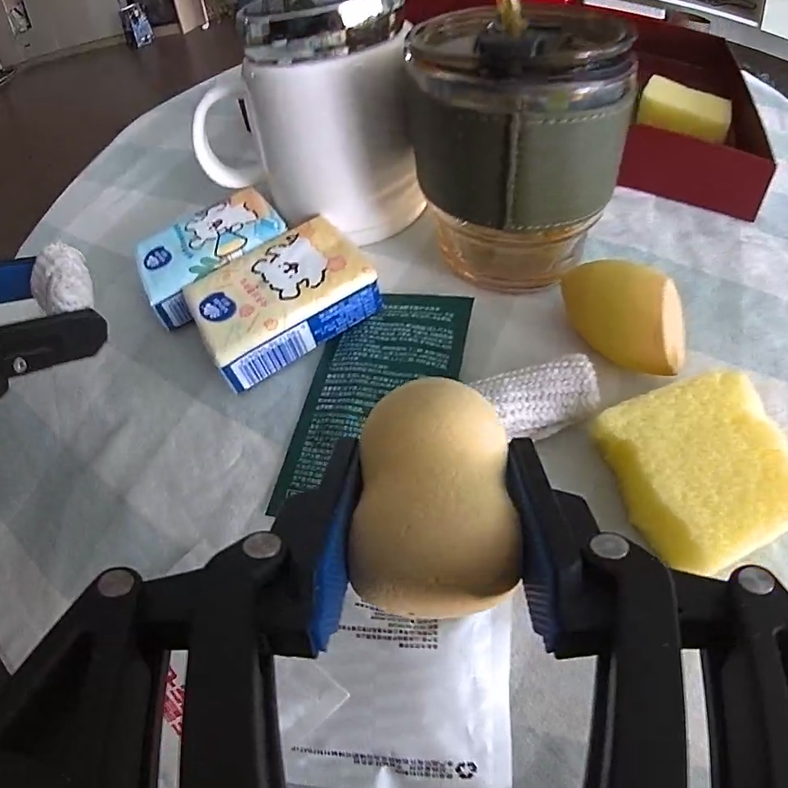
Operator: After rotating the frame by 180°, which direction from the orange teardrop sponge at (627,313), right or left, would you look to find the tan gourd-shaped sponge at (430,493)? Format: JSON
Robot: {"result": "right"}
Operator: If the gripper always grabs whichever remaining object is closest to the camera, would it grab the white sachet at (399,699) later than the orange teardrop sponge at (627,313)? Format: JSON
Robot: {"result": "no"}
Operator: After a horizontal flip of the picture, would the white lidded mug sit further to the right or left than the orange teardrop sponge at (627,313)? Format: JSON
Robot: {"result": "right"}
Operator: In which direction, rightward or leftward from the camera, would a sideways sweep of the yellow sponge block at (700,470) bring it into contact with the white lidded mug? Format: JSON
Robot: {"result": "leftward"}
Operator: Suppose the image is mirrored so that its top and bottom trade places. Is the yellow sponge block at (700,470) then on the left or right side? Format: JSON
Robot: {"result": "right"}
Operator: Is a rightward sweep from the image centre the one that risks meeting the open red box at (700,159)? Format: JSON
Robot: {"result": "yes"}
